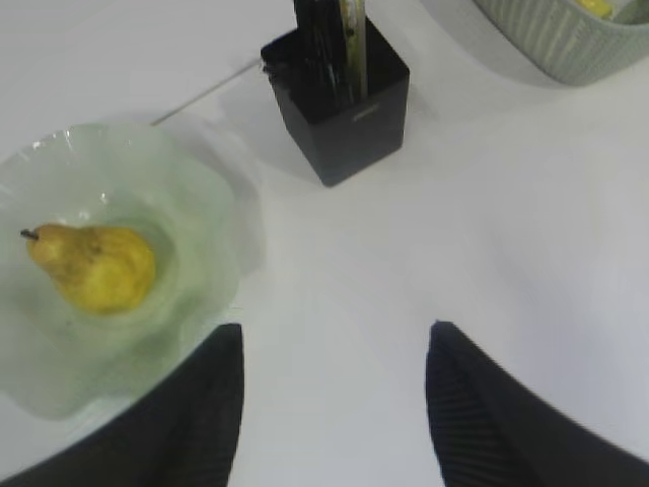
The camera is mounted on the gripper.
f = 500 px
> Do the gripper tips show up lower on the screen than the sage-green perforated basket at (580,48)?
yes
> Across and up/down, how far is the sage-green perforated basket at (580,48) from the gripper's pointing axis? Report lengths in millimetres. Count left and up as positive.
[-179, 62]
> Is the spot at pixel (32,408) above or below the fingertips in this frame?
below
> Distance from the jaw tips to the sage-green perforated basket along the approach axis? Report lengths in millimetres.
282
